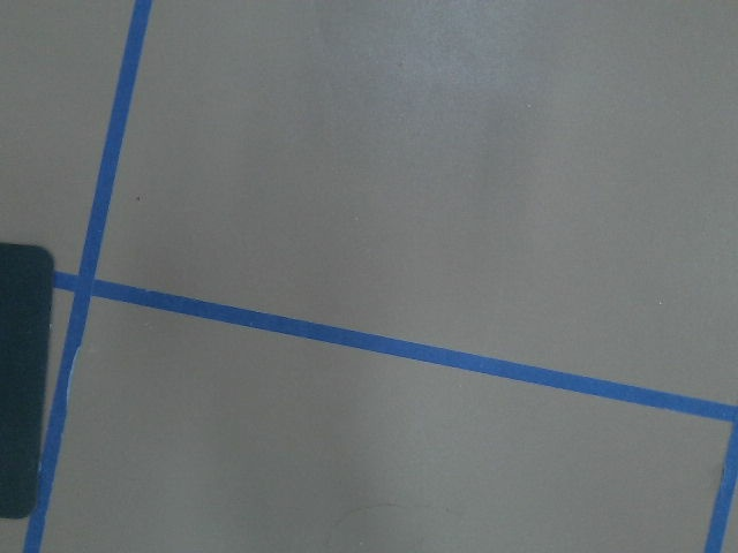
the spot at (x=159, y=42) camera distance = 0.312 m
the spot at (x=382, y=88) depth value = 0.315 m
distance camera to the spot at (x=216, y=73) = 0.313 m
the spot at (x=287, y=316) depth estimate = 0.318 m
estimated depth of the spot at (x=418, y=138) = 0.316 m
